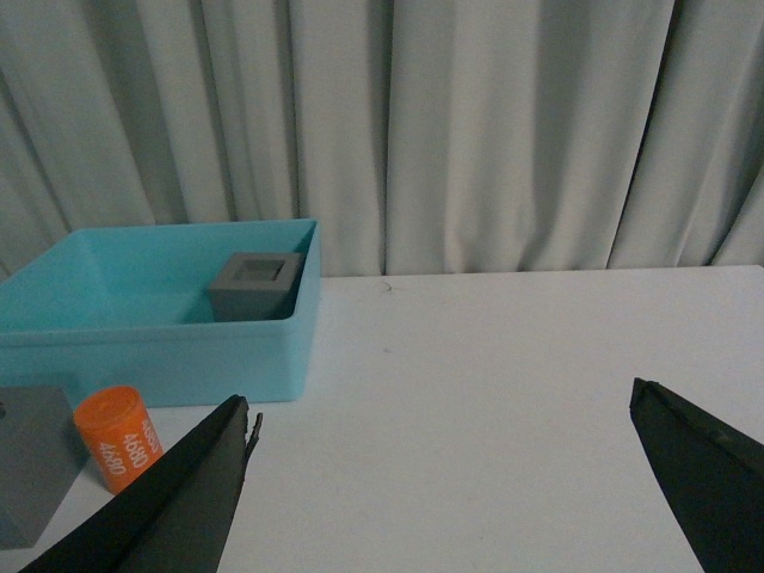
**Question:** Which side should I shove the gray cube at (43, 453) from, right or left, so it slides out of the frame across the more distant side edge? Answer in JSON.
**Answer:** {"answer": "left"}

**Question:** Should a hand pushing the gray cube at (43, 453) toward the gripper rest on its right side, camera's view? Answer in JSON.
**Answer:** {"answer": "no"}

